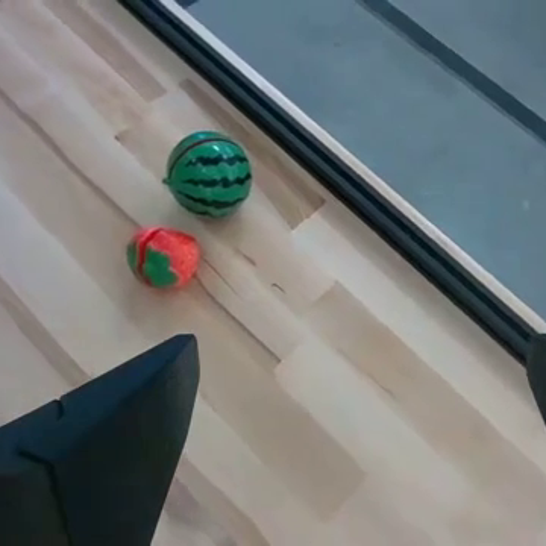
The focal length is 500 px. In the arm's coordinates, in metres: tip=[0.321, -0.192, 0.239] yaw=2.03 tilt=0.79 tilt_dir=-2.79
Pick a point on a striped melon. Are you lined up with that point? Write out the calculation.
Striped melon: pixel (210, 175)
Where the gripper would land if it went straight down: (310, 449)
Gap right in the picture: about -0.078 m
Gap up in the picture: about 0.177 m
Picture right, in the arm's axes = (cos(yaw), sin(yaw)) = (cos(2.03), sin(2.03)) = (-0.443, 0.896)
Picture up, in the arm's axes = (-sin(yaw), cos(yaw)) = (-0.896, -0.443)
Move = gap right * picture right + gap up * picture up = -0.078 * (-0.443, 0.896) + 0.177 * (-0.896, -0.443) = (-0.124, -0.148) m
Target = tip + move = (0.321, -0.192) + (-0.124, -0.148) = (0.197, -0.340) m
Distance to move = sqrt((-0.124)^2 + (-0.148)^2) = 0.193 m
Lined up (within 0.02 m)? 0.193 >= 0.02, so no
